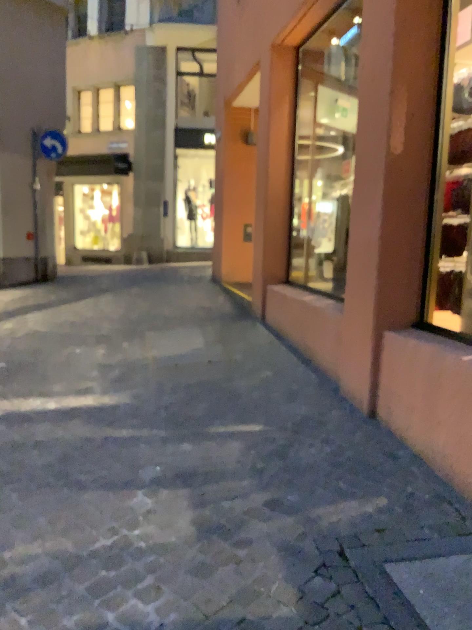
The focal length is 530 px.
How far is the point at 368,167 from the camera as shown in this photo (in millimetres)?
3418

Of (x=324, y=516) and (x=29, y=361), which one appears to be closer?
(x=324, y=516)

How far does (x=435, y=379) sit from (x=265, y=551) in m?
1.29

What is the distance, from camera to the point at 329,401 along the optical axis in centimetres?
367

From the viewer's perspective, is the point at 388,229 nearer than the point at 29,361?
Yes

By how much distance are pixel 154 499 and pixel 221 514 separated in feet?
1.10

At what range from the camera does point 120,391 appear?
392cm

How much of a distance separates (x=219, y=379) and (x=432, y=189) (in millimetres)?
2031

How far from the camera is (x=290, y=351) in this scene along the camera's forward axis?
4.74 metres

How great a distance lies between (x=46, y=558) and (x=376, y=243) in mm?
2483

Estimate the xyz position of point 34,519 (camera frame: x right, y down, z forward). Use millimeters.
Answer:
(-879, 924, 2318)

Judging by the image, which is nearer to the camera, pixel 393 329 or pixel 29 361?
pixel 393 329

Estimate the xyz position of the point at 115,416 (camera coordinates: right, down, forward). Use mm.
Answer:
(-780, 704, 3457)

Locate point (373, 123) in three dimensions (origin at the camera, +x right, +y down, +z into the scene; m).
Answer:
(0.88, -1.17, 3.34)

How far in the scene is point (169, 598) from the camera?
1.82 meters

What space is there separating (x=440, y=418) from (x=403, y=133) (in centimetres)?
170

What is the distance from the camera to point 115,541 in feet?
7.02

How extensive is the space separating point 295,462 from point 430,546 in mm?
829

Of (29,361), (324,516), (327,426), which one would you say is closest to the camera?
(324,516)

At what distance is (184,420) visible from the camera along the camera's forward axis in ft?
11.0

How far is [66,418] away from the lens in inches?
135

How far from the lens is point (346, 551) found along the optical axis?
6.75 feet

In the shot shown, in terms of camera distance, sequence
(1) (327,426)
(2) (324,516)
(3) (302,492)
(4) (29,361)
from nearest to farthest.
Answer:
(2) (324,516), (3) (302,492), (1) (327,426), (4) (29,361)
